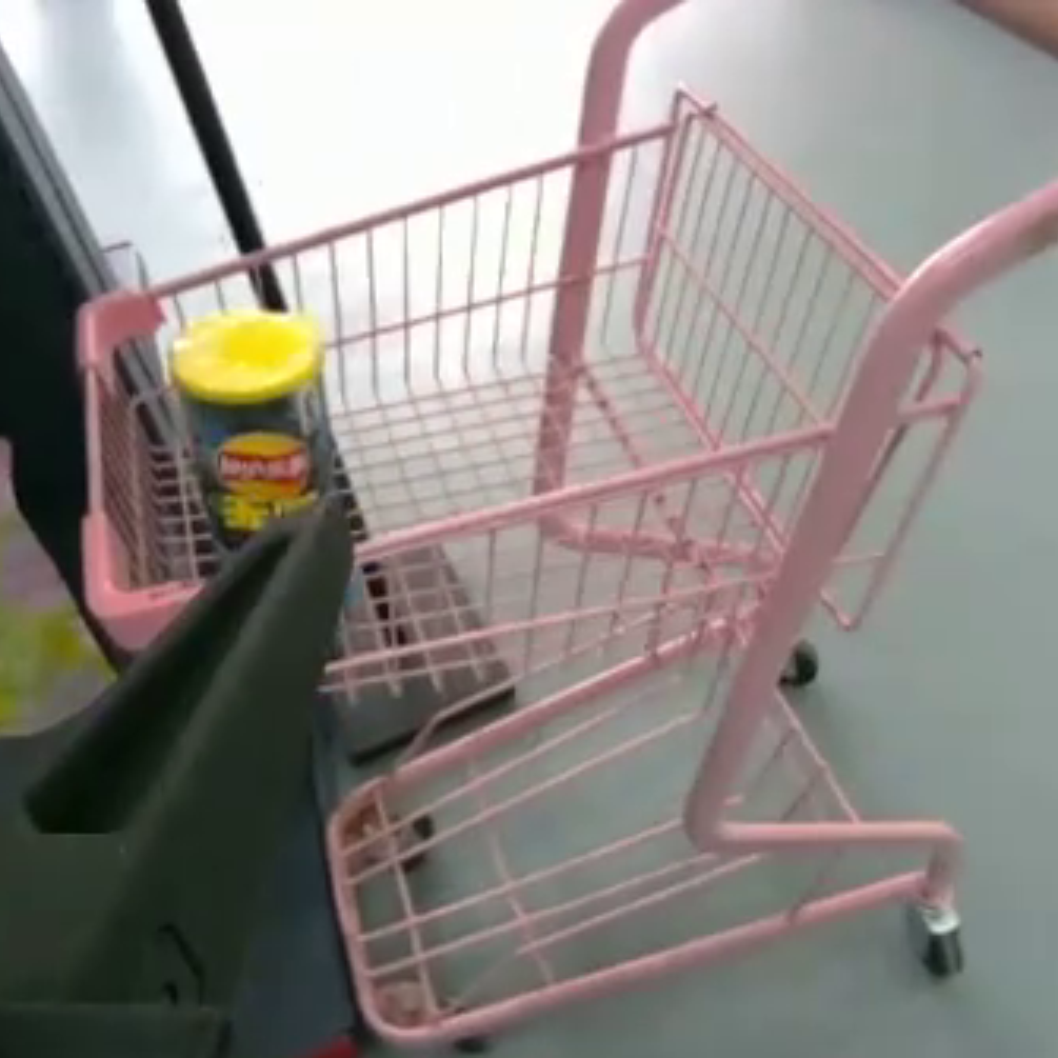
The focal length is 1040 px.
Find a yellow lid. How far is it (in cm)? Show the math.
Position in the image: (247, 352)
Opposite edges: (172, 358), (317, 358)
Size in the image = 317 - 172 = 145 px
Actual size ~ 6.6 cm
Distance = focal length * actual size / size in the image = 1040 * 6.6 / 145 = 47.3 cm
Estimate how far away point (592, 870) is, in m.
1.159
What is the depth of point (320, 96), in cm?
269.9
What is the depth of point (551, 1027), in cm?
108.5
